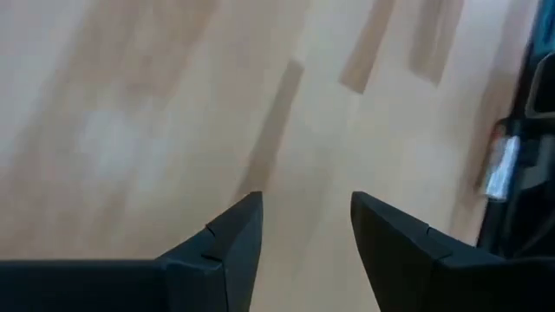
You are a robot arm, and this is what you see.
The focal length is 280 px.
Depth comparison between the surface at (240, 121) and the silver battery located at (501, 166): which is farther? the silver battery located at (501, 166)
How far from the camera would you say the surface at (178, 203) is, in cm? I'd say 12.8 centimeters.
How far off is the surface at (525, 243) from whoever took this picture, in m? The camera is 0.162 meters from the surface at (525, 243).
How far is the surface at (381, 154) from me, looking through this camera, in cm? 15.6 centimeters from the camera.
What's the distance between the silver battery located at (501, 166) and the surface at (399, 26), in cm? Roughly 10.0 centimeters in a straight line.
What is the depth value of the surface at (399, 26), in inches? Around 6.4 inches.
